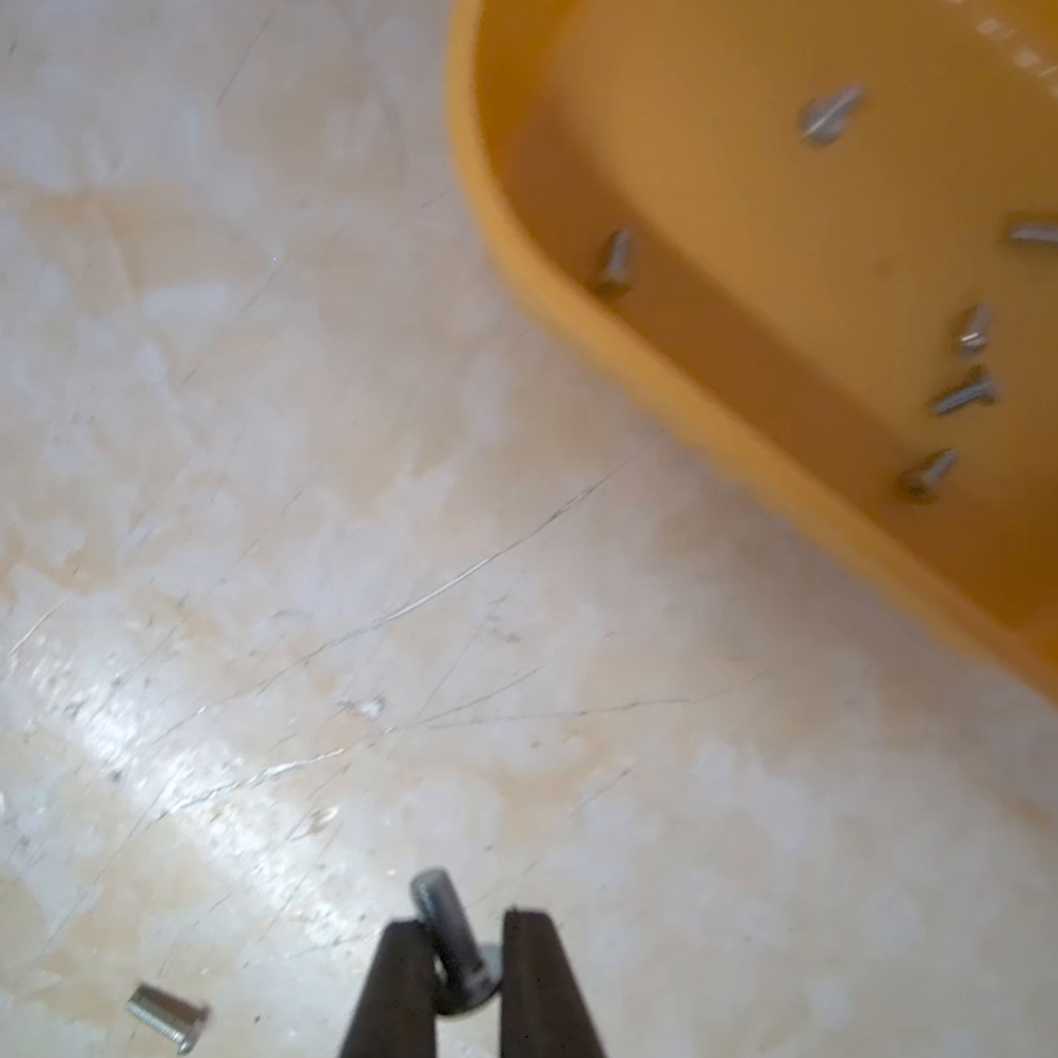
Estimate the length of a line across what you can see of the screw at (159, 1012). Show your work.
Actual size: about 2.3 cm
Endpoints: (131, 998), (199, 1034)
Apparent size = sqrt((199 - 131)^2 + (1034 - 998)^2) = 77 px
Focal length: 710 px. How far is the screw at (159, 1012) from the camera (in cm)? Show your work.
Distance from the camera = focal length * actual size / apparent size = 710 * 2.3 / 77 = 21.2 cm
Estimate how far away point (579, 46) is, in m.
0.197
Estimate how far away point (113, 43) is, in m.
0.196
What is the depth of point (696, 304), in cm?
20.5
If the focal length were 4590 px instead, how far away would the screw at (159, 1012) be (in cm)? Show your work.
Distance from the camera = focal length * actual size / apparent size = 4590 * 2.3 / 77 = 137.1 cm
